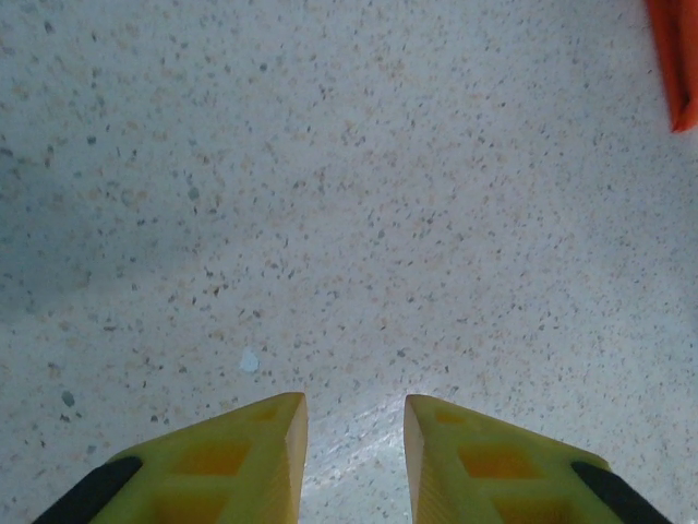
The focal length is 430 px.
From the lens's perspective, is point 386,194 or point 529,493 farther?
point 386,194

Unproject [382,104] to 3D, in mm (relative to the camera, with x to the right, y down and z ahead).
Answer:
(16, -76, 205)

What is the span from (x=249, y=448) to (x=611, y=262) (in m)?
0.28

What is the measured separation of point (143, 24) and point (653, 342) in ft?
1.16

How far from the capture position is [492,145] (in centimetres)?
23.5

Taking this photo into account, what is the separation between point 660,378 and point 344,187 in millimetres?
271

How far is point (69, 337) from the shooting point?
14.7 centimetres

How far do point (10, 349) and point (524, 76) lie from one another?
278 mm

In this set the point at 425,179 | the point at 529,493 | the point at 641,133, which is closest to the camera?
the point at 529,493

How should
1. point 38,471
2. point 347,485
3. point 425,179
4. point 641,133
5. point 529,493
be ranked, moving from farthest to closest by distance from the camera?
point 641,133 > point 425,179 > point 347,485 > point 38,471 > point 529,493

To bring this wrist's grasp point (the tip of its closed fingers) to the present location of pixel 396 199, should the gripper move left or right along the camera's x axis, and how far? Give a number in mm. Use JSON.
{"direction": "right", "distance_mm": 22}

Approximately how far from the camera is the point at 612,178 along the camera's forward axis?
0.921 ft

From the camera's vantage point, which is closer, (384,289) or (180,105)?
(180,105)

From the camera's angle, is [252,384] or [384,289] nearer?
[252,384]

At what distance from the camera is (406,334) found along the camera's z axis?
20.7cm

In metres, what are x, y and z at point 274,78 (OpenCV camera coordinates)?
(-0.032, -0.079, 0.182)

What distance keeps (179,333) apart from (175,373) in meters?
0.01

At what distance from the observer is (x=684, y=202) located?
0.32 m

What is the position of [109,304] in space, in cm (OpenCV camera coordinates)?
(-8.7, 1.5, 15.3)

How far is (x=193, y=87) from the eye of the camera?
16.8cm

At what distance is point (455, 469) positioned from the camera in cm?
6.1

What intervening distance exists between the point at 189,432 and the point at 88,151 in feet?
0.41

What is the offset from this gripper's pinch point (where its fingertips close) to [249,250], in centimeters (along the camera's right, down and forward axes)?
(-4.2, -3.9, 8.2)

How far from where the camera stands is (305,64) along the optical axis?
0.620 feet

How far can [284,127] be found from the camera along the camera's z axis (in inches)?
7.23

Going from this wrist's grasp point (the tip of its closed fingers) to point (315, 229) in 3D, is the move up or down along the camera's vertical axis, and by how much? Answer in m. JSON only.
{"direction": "up", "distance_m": 0.048}

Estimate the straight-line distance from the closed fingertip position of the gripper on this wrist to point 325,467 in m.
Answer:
0.11
